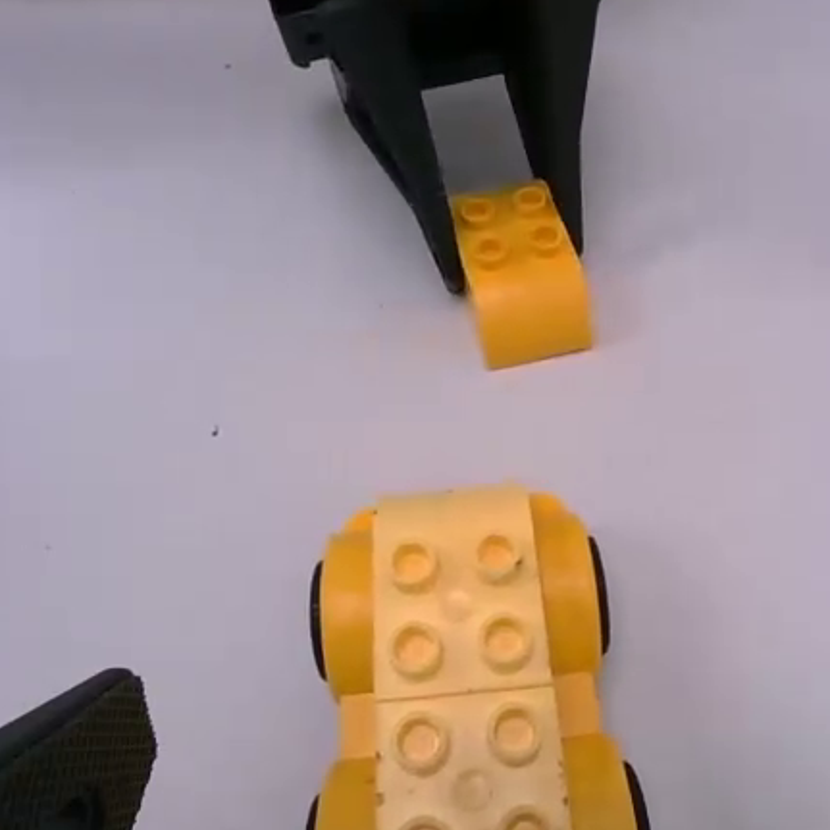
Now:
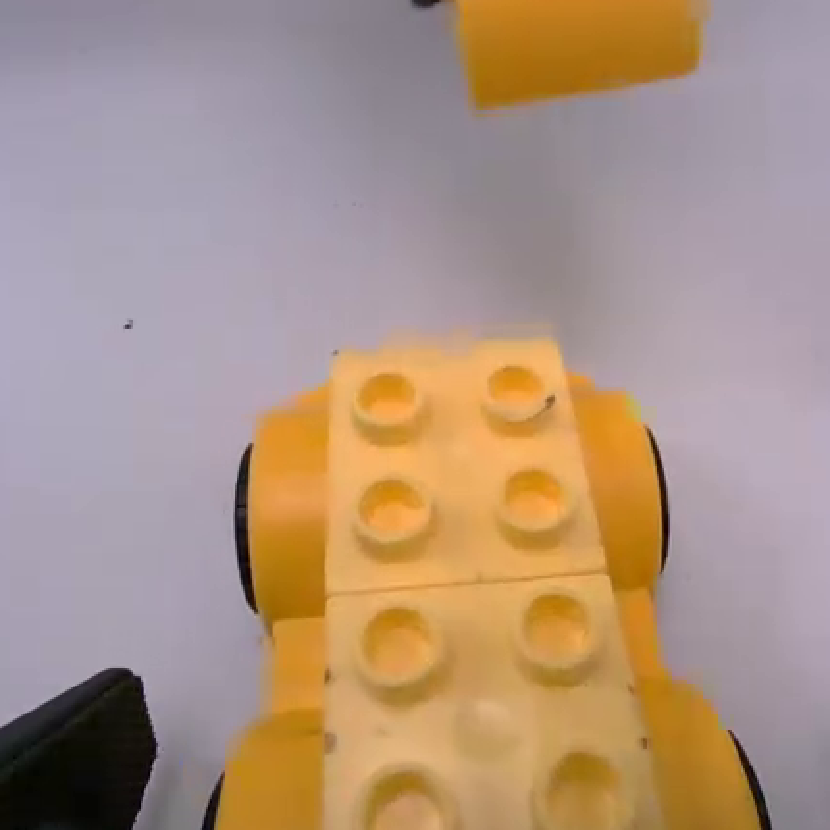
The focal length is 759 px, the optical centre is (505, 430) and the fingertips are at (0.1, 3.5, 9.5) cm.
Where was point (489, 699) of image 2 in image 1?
[473, 773]
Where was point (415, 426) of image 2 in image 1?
[429, 582]
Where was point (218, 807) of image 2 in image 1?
[316, 820]
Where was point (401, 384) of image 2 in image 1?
[420, 551]
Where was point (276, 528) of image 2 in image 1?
[340, 630]
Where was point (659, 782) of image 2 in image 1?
[575, 823]
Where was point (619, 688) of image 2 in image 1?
[552, 764]
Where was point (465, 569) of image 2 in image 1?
[460, 685]
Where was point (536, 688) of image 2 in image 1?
[501, 767]
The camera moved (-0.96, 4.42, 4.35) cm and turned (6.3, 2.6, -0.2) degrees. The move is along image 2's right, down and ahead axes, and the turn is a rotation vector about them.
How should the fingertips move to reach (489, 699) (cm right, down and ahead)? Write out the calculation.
Same point in image 1: (473, 773)
Lens distortion: small
With the camera's turn undone = (473, 773) rotated by (-6.3, -2.6, 0.2) degrees = (434, 880)
Parallax in y = 880 − 699 = 181 px
Pixels from centre = 880 − 430 = 450 px
Depth = (focal length × move down − pixels from centre × move ahead) / parallax = (759 × 4.42 − 450 × 4.35) / 181 = (3354.78 − 1957.5) / 181 = 1397.28 / 181 = 7.7 cm
Right of the camera = (x − centre x) × depth / focal length = (489 − 505) × 7.7 / 759 = -0.2 cm
Down from the camera = (y − centre y) × depth / focal length = (699 − 430) × 7.7 / 759 = 2.7 cm
Offset = (right, down, depth) − fingertips = (-0.2, 2.7, 7.7) − (0.1, 3.5, 9.5) = (-0.3, -0.8, -1.8) cm
Between the fingers? maybe
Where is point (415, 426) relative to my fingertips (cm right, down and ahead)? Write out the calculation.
Same point in image 1: (429, 582)
Lens distortion: small
With the camera's turn undone = (429, 582) rotated by (-6.3, -2.6, 0.2) degrees = (391, 672)
Parallax in y = 672 − 426 = 246 px
Pixels from centre = 672 − 430 = 242 px
Depth = (focal length × move down − pixels from centre × move ahead) / parallax = (759 × 4.42 − 242 × 4.35) / 246 = (3354.78 − 1052.7) / 246 = 2302.08 / 246 = 9.4 cm
Right of the camera = (x − centre x) × depth / focal length = (415 − 505) × 9.4 / 759 = -1.1 cm
Down from the camera = (y − centre y) × depth / focal length = (426 − 430) × 9.4 / 759 = 0.0 cm
Offset = (right, down, depth) − fingertips = (-1.1, 0.0, 9.4) − (0.1, 3.5, 9.5) = (-1.2, -3.5, -0.1) cm
Between the fingers? no
